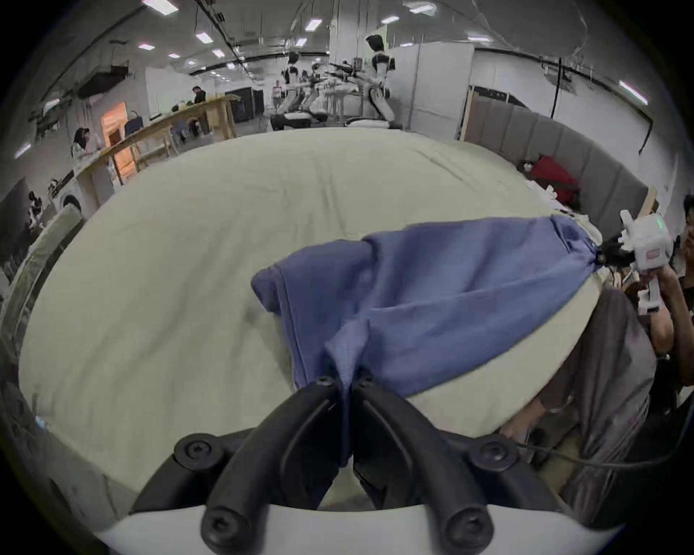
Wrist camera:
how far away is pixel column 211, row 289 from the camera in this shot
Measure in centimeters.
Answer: Roughly 16.0 centimeters from the viewpoint.
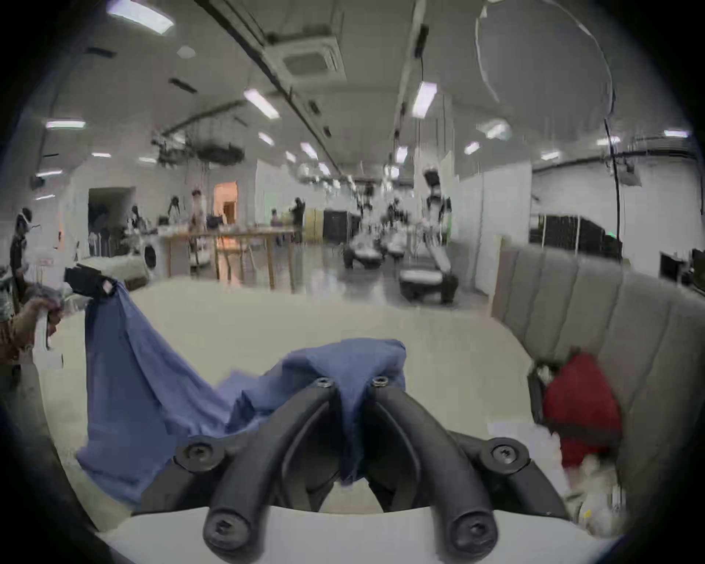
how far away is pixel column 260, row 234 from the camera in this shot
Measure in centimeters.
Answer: Roughly 173.4 centimeters from the viewpoint.
